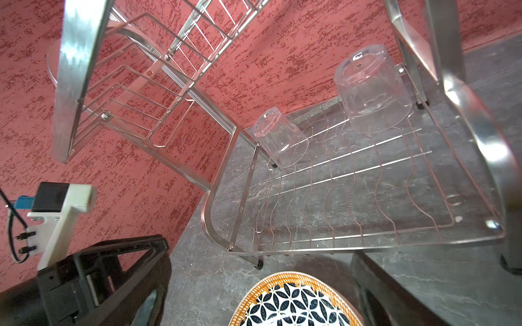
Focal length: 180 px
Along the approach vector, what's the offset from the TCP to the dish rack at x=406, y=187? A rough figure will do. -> 15cm
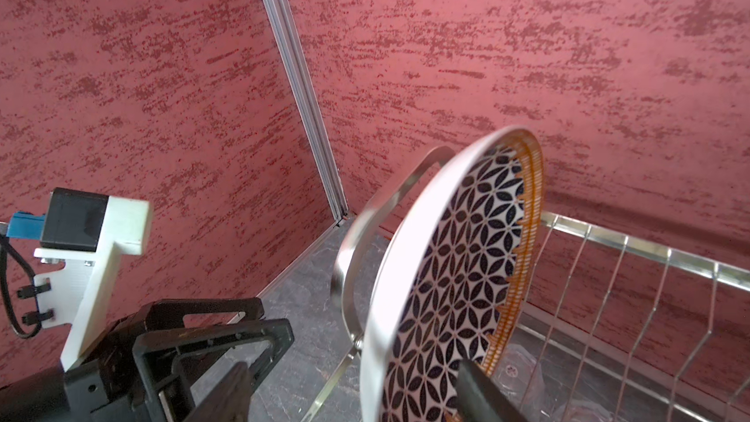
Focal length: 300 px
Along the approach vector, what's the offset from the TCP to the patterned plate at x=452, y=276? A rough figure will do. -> 11cm
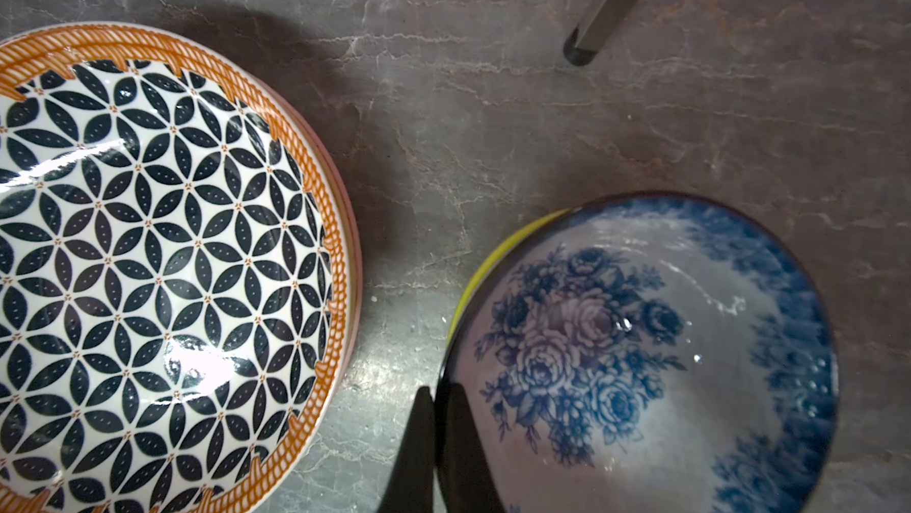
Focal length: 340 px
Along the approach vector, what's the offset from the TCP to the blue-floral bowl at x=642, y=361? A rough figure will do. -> 3cm
